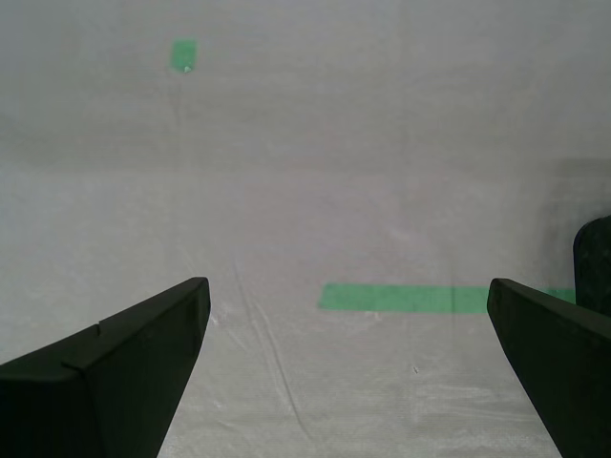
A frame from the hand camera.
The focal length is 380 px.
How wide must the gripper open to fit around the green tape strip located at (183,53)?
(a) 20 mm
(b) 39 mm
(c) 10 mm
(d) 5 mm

a

